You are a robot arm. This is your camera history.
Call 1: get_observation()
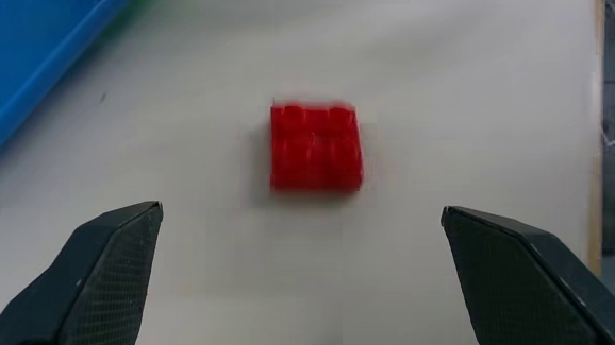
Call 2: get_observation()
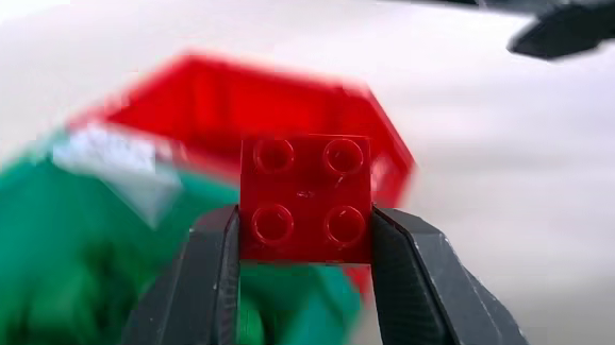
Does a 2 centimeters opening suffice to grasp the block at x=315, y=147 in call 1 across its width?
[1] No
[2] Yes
[1]
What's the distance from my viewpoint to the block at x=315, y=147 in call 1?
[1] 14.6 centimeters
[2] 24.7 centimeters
[1]
